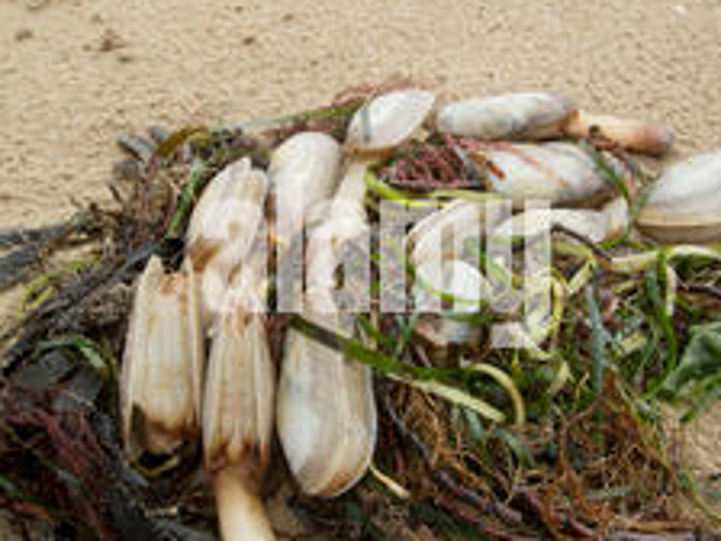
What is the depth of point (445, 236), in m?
0.546
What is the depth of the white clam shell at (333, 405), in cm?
45.9
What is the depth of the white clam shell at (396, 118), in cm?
63.8
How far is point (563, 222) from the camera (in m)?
0.580
